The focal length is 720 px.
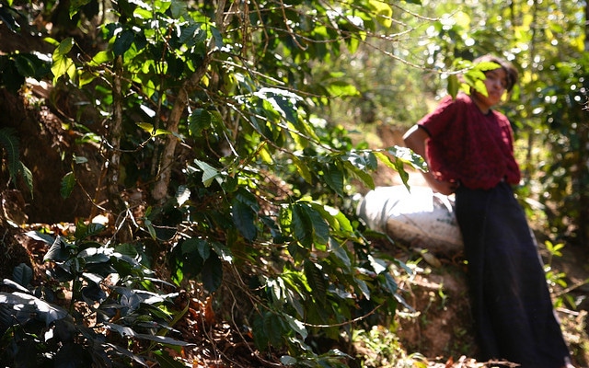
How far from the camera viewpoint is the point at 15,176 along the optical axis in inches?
101

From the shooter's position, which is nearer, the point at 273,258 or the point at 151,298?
the point at 151,298

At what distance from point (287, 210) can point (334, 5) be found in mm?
1945

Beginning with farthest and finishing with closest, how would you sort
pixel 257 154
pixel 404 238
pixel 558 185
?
pixel 558 185 > pixel 404 238 > pixel 257 154

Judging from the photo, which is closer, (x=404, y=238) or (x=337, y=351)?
(x=337, y=351)

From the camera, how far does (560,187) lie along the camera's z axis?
622 centimetres

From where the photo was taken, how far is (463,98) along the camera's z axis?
13.9ft

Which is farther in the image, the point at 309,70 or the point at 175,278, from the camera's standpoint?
the point at 309,70

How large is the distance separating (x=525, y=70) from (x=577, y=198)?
1.17 m

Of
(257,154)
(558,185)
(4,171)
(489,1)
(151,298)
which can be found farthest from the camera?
(489,1)

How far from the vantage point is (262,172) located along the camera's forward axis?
8.84ft

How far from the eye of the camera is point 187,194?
250cm

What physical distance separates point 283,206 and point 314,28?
1.24 metres

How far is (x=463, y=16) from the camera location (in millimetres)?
4117

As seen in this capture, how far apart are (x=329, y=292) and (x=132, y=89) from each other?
3.80 feet

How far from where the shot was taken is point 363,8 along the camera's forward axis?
9.84 ft

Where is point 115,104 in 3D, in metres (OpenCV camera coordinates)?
(-0.69, -0.31, 2.78)

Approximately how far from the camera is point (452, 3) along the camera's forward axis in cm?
752

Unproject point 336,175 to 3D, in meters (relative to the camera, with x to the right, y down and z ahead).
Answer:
(0.15, -0.03, 2.53)

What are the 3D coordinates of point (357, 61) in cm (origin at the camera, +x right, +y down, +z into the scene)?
(68, -133, 781)

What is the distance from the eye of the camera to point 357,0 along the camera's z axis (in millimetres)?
3344

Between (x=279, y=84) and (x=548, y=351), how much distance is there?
7.35ft

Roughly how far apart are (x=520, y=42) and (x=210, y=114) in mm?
3655
